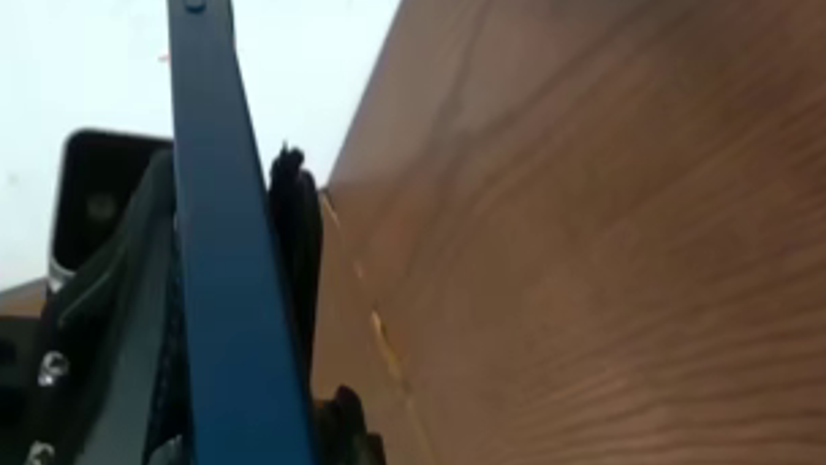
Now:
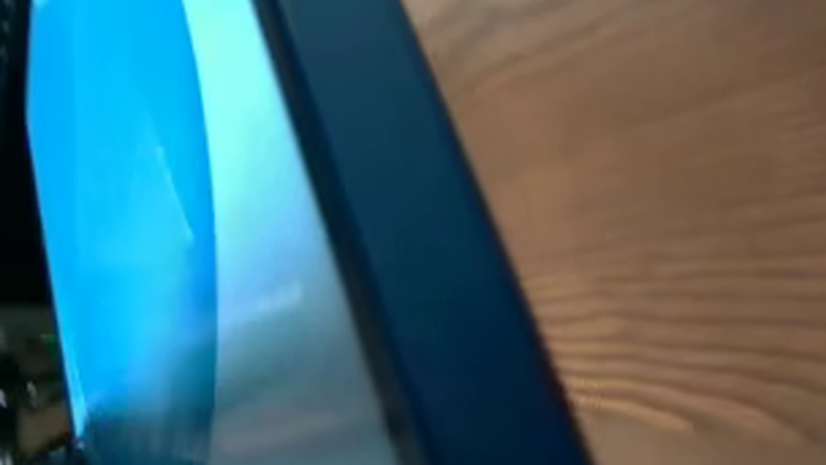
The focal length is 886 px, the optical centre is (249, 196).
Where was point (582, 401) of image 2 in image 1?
out of view
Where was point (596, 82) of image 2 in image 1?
[567, 186]
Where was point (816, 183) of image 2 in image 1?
[779, 244]
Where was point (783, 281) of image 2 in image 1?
[790, 342]
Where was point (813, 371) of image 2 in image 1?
out of view
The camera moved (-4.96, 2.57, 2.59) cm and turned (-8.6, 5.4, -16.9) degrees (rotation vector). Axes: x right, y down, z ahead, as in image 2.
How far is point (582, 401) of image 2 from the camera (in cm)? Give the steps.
Match in image 1: out of view, so can't triangulate
Depth by eye ≈ 48.1 cm
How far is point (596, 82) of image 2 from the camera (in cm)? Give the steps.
Match in image 1: (567, 186)
Lens distortion: small
Corrected for the turn = (567, 186) rotated by (8.6, -5.4, 16.9) degrees = (487, 135)
Parallax in x = 487 - 596 = -109 px
Pixels from centre = 487 - 249 = 238 px
Depth = (focal length * move right - pixels from centre * move ahead) / parallax = (886 * (-4.96) - 238 * 2.59) / (-109) = (-4394.56 - 616.42) / (-109) = -5010.98 / (-109) = 46.0 cm
